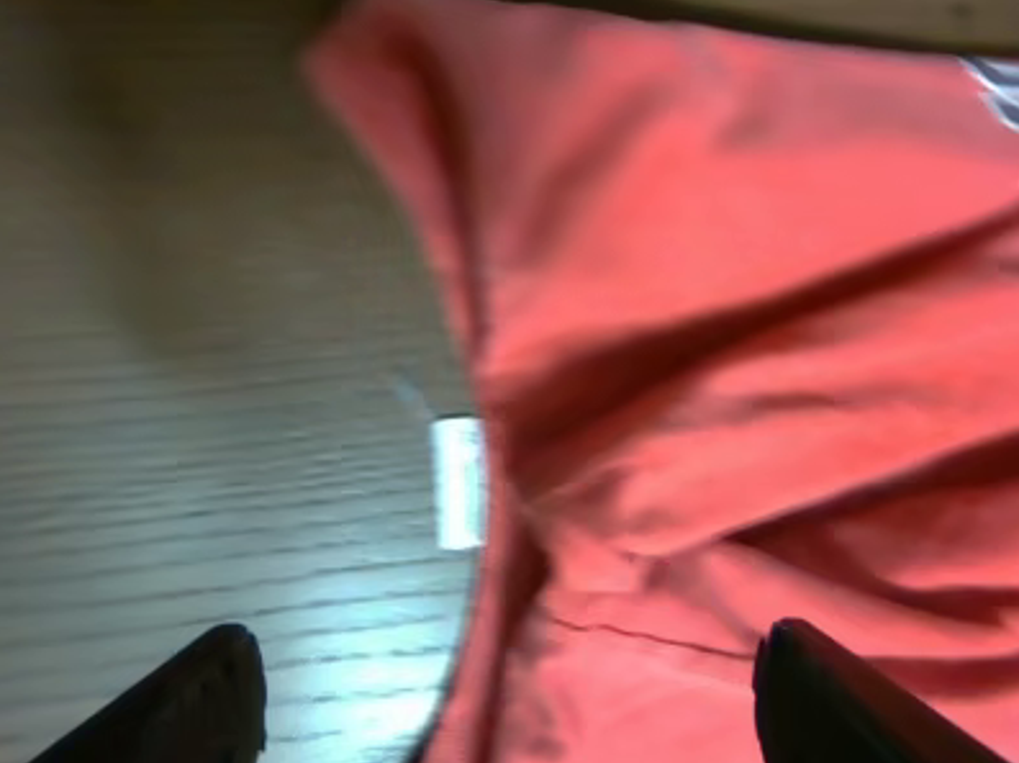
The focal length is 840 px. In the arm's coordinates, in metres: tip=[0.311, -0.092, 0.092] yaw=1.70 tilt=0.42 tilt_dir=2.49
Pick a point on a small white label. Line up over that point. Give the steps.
Small white label: at (458, 432)
Where the gripper would land: (375, 449)
Offset right in the picture ≈ 0.019 m
Offset up in the picture ≈ 0.003 m
Picture right, in the arm's axes = (cos(yaw), sin(yaw)) = (cos(1.70), sin(1.70)) = (-0.129, 0.992)
Picture up, in the arm's axes = (-sin(yaw), cos(yaw)) = (-0.992, -0.129)
Move = offset right · picture right + offset up · picture up = 0.019 · (-0.129, 0.992) + 0.003 · (-0.992, -0.129) = (-0.005, 0.018) m
New position = tip + move = (0.311, -0.092) + (-0.005, 0.018) = (0.306, -0.074) m
Distance to move = √((-0.005)² + 0.018²) = 0.019 m
Lined up to begin with (within 0.02 m)? 0.019 < 0.02, so yes
